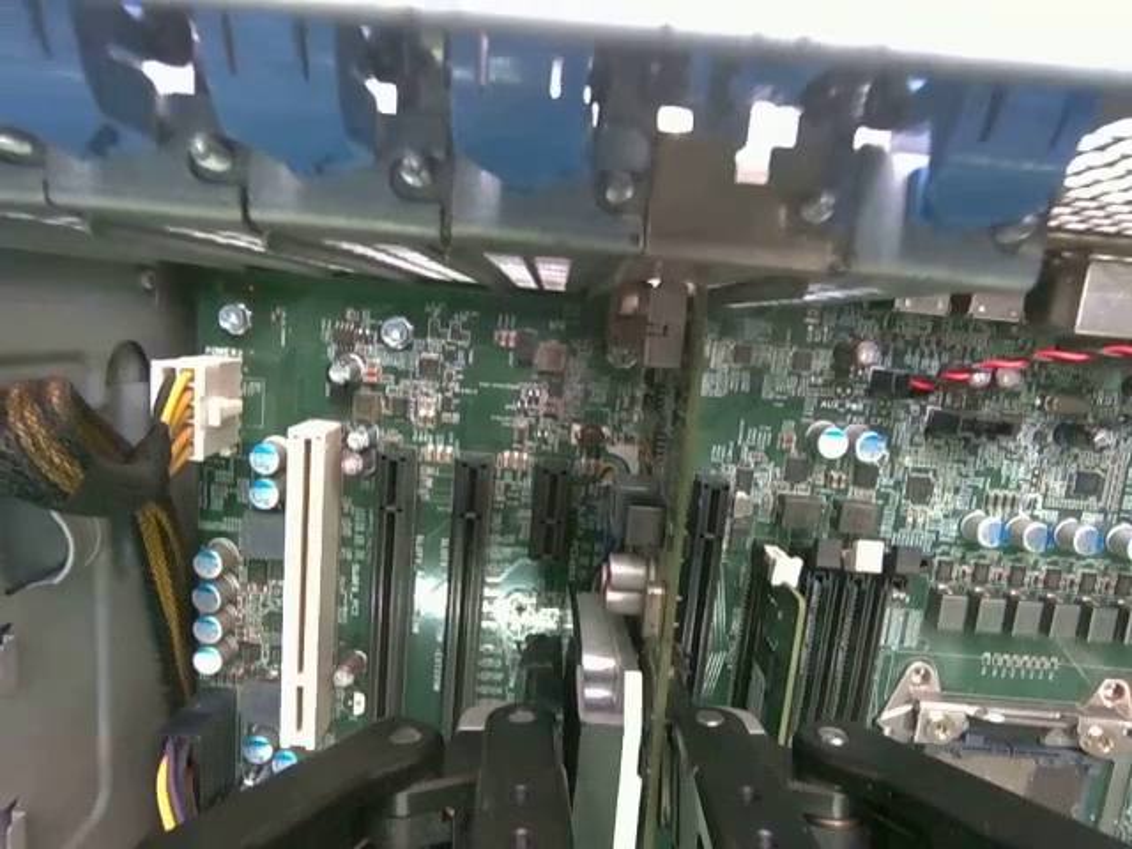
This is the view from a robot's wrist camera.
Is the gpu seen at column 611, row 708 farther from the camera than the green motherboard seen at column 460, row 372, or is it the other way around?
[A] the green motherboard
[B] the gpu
A
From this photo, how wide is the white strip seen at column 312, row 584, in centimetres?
1.4 centimetres
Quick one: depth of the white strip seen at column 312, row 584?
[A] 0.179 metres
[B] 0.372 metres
A
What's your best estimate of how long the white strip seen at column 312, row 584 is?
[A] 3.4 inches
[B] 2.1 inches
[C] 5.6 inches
A
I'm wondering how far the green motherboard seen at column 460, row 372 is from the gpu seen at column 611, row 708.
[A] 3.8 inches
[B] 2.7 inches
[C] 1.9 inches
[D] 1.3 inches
A
